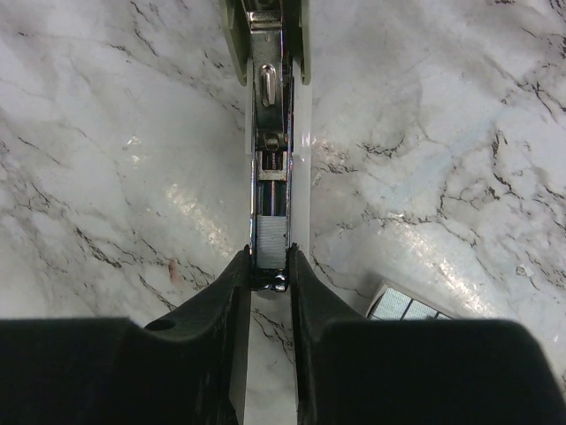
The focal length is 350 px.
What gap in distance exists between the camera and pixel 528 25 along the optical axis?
151 mm

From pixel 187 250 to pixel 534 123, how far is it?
16.9 cm

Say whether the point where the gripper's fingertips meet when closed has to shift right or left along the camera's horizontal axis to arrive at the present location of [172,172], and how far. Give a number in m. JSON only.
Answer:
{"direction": "left", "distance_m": 0.048}

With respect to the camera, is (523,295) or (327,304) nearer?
(327,304)

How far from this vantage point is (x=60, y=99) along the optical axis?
17.3cm

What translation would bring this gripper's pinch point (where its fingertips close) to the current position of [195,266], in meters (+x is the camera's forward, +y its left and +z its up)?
(0.020, 0.038, -0.006)

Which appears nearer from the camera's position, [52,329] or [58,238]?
[52,329]

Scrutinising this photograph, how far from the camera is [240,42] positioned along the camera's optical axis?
12.0 cm

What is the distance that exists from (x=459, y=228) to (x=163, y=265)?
0.462 feet

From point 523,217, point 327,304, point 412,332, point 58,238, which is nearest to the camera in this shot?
point 412,332

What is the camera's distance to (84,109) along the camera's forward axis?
0.17 meters

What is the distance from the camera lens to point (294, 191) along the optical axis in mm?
162

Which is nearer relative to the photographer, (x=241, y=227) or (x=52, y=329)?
(x=52, y=329)

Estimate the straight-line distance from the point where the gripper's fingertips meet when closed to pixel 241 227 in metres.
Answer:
0.03

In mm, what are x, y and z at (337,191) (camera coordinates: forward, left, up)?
(161, -24, 10)

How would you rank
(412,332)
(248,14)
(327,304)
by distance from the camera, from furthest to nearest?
(248,14), (327,304), (412,332)

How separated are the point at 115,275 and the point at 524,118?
206mm

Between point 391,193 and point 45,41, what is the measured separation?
18.6 centimetres

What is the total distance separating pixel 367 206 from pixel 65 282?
155mm

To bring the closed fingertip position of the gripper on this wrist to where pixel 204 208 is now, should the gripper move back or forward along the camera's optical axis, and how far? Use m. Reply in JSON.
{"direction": "forward", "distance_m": 0.018}

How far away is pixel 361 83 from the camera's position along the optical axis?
159 millimetres

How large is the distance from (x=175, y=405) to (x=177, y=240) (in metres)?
0.12

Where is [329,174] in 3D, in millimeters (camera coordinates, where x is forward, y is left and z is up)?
(161, -20, 18)

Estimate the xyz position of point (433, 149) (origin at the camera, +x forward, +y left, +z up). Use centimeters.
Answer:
(15.7, -6.7, 2.9)

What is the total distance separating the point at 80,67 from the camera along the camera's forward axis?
0.561 feet

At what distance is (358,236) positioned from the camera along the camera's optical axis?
0.16m

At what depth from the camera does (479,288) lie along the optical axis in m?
0.16
